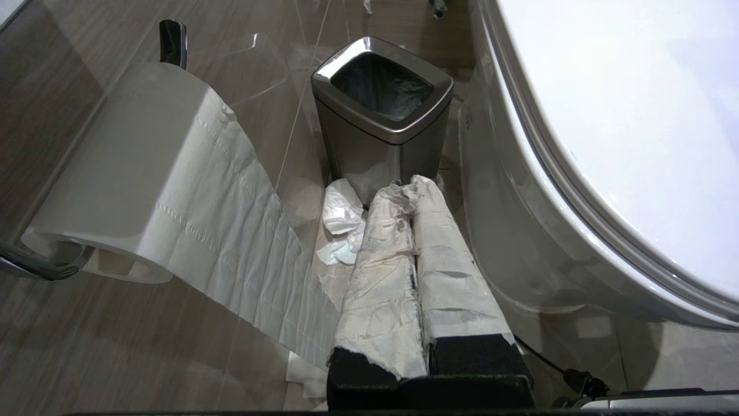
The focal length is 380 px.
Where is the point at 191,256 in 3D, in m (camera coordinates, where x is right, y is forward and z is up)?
(-0.091, 0.193, -0.023)

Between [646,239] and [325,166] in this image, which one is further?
[325,166]

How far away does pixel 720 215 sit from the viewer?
12.89 inches

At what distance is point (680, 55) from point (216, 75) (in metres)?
0.502

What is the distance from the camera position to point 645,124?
0.373 metres

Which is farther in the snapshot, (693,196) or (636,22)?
(636,22)

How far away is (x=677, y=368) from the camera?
679 millimetres

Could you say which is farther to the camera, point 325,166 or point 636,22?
point 325,166

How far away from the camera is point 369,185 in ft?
2.577

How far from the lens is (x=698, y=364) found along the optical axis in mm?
681

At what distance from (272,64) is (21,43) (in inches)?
14.06

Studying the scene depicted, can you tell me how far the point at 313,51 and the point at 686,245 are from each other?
2.160 ft

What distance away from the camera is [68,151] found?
0.227 m

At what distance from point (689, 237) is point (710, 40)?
266mm

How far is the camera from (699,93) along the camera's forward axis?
0.389 metres

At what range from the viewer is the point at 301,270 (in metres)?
0.394

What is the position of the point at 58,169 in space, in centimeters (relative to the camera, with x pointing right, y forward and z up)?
(-18.4, 22.2, 2.5)
